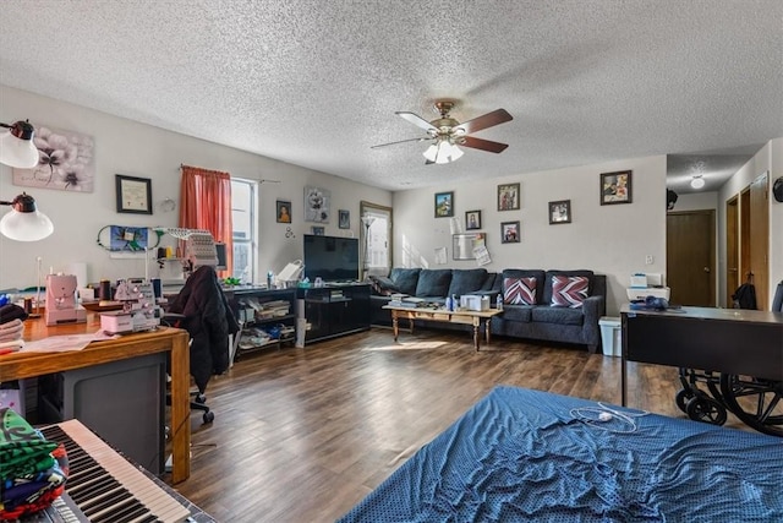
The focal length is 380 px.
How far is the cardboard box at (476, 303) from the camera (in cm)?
483.6
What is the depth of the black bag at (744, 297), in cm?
451.2
